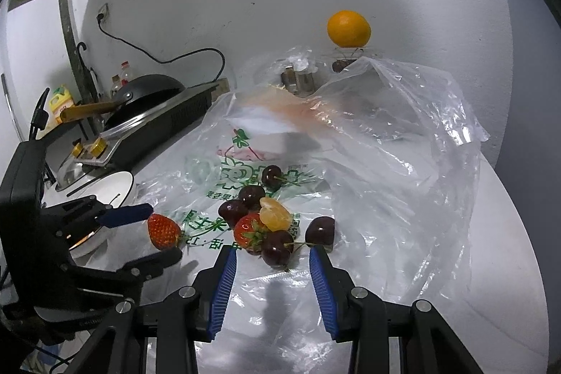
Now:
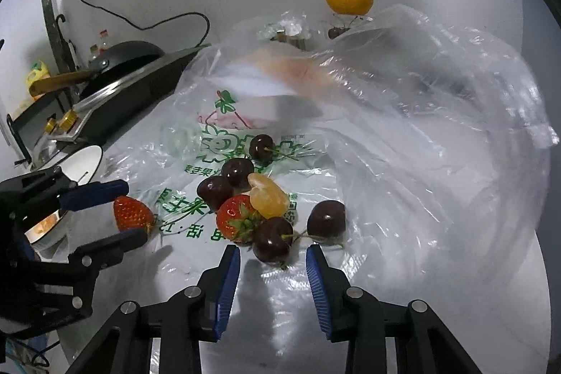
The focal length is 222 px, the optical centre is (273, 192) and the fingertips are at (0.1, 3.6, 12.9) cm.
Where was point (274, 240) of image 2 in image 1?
[278, 247]
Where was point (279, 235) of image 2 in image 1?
[282, 244]
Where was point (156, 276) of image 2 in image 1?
[186, 282]
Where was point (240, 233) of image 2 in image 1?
[252, 243]
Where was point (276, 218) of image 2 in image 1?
[280, 231]
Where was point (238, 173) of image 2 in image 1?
[252, 197]
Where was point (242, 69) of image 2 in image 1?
[254, 111]
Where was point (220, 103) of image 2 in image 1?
[236, 139]
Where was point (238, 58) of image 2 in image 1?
[250, 100]
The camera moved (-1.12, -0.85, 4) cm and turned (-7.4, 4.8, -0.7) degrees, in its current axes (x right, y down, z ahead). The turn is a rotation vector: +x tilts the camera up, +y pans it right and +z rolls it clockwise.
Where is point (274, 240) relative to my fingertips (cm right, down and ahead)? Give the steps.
Match in image 1: (278, 247)
Lens distortion: small
Without the rotation = (278, 247) rotated by (7.4, -4.8, 0.7) degrees = (259, 217)
Disparity in y = 217 - 240 = -23 px
Pixels from centre = 217 - 192 = 25 px
Depth = (focal length × move down - pixels from centre × move ahead) / disparity = (222 × (-0.85) - 25 × 4) / (-23) = (-188.7 - 100) / (-23) = -288.7 / (-23) = 12.6 cm
Right of the camera = (x - centre x) × depth / focal length = (274 - 273) × 12.6 / 222 = 0.1 cm
Down from the camera = (y - centre y) × depth / focal length = (240 - 192) × 12.6 / 222 = 2.7 cm
From the fingertips = (right, down, depth) - fingertips = (0.1, 2.7, 12.6) - (0.1, 3.6, 12.9) = (0.0, -0.9, -0.3) cm
Between the fingers? yes
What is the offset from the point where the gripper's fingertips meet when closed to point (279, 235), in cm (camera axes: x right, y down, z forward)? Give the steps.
Match in image 1: (282, 244)
Lens distortion: small
Without the rotation = (282, 244) rotated by (7.4, -4.8, 0.7) degrees = (263, 214)
Disparity in y = 214 - 235 = -21 px
Pixels from centre = 214 - 192 = 22 px
Depth = (focal length × move down - pixels from centre × move ahead) / disparity = (222 × (-0.85) - 22 × 4) / (-21) = (-188.7 - 88) / (-21) = -276.7 / (-21) = 13.2 cm
Right of the camera = (x - centre x) × depth / focal length = (279 - 273) × 13.2 / 222 = 0.4 cm
Down from the camera = (y - centre y) × depth / focal length = (235 - 192) × 13.2 / 222 = 2.6 cm
From the fingertips = (right, down, depth) - fingertips = (0.4, 2.6, 13.2) - (0.1, 3.6, 12.9) = (0.3, -1.0, 0.3) cm
Between the fingers? maybe
